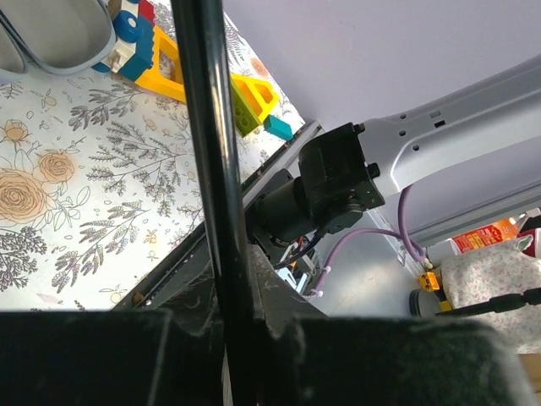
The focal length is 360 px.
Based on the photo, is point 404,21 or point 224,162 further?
point 404,21

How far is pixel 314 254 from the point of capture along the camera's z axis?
491 millimetres

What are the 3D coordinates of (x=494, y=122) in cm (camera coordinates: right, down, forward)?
(17.8, -6.4, 30.1)

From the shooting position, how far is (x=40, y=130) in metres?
0.281

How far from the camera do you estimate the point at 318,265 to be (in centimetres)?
49.0

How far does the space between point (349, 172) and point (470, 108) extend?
108mm

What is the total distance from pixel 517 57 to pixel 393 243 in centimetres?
34.9

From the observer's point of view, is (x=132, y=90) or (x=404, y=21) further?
(x=404, y=21)

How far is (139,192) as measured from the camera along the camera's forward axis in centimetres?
32.9

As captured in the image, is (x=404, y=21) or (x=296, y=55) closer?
(x=404, y=21)

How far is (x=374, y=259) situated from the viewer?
2.027 ft

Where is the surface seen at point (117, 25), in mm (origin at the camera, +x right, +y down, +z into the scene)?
(-140, -162, 323)

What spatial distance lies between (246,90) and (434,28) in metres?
0.300

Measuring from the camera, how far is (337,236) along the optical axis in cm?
56.3

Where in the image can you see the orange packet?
(483,236)

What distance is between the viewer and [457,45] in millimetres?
564

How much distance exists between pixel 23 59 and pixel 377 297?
536mm

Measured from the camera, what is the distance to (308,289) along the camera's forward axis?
45.1 centimetres
